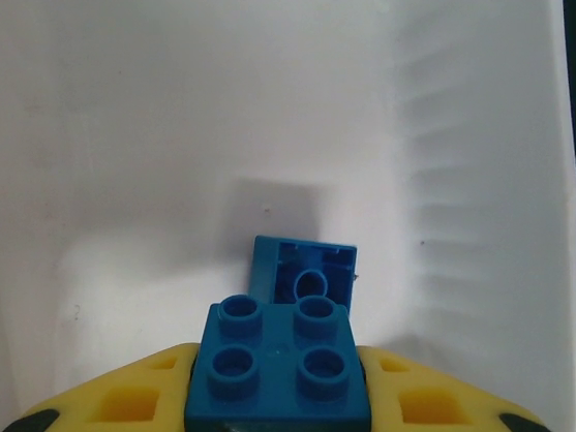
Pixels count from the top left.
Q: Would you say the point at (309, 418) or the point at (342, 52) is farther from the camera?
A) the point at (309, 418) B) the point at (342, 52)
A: B
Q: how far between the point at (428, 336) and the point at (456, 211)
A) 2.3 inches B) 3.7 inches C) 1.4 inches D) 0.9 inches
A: A
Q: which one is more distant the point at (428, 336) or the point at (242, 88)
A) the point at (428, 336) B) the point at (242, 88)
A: A
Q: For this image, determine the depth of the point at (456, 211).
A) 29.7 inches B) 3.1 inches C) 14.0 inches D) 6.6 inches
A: D
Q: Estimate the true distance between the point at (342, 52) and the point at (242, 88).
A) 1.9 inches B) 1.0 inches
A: A
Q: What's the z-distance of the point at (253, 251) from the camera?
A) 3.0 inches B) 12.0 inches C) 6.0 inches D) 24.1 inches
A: C
